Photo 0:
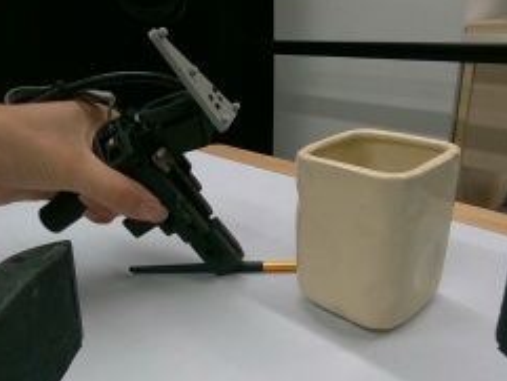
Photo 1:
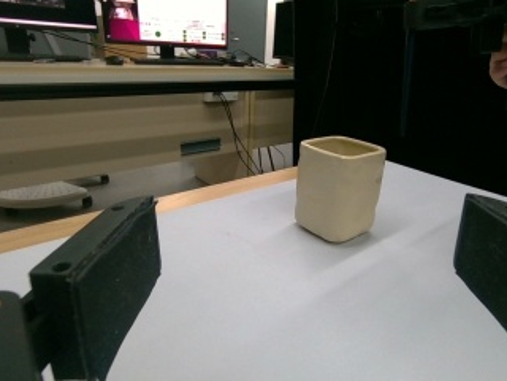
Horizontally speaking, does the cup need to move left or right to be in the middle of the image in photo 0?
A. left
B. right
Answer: A. left
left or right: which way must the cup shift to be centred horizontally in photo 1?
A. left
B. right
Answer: A. left
